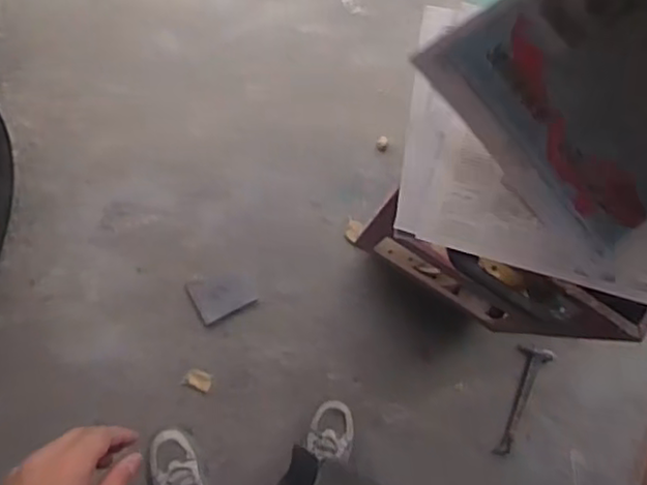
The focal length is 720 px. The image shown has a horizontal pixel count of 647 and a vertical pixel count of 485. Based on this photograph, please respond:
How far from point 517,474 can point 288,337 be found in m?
0.56

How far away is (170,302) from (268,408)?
0.981ft

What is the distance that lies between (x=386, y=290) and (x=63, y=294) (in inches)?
25.45

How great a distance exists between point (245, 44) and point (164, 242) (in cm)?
46.7

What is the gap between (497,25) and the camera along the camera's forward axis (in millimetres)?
676

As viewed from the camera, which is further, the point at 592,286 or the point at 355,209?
the point at 355,209

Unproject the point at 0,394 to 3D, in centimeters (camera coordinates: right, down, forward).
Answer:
(-61.9, 29.4, 148.0)

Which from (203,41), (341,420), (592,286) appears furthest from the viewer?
(203,41)

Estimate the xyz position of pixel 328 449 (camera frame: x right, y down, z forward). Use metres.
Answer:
(0.012, 0.406, 1.432)

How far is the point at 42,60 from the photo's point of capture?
5.174 ft

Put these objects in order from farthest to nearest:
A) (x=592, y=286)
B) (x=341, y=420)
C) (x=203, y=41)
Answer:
(x=203, y=41)
(x=341, y=420)
(x=592, y=286)

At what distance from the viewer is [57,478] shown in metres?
0.54

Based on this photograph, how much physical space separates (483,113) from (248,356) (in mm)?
926

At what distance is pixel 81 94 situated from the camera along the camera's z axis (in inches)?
62.17

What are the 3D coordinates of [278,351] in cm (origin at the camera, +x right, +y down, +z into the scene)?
(-9.2, 22.9, 155.2)

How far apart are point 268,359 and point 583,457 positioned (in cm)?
70.2

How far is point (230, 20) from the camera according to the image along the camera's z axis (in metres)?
1.62

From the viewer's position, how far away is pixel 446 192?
828 mm

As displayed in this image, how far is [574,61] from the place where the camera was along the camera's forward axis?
70.3 cm

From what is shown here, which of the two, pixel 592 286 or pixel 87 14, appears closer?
pixel 592 286

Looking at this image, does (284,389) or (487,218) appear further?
(284,389)

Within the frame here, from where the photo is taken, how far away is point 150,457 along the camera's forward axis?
146.3 centimetres

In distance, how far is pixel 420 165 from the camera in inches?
32.30
